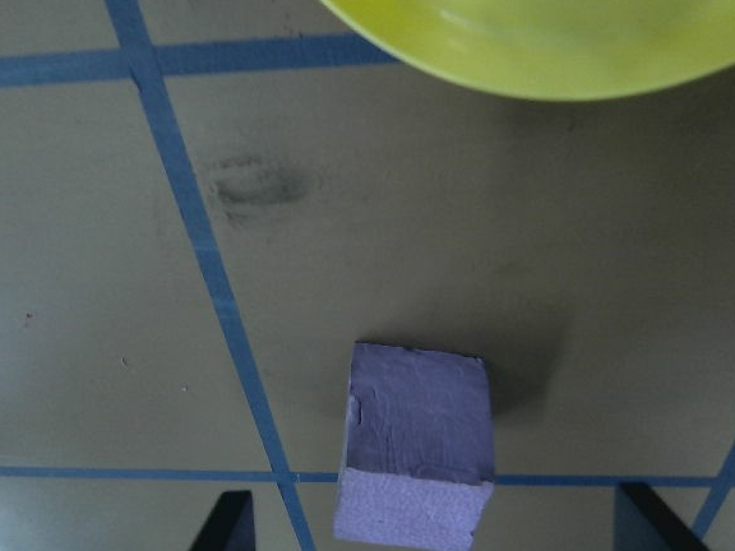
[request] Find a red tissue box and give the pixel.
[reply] not found
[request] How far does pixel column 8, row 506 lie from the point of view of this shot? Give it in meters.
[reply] 0.393 m
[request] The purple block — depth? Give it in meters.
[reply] 0.222 m
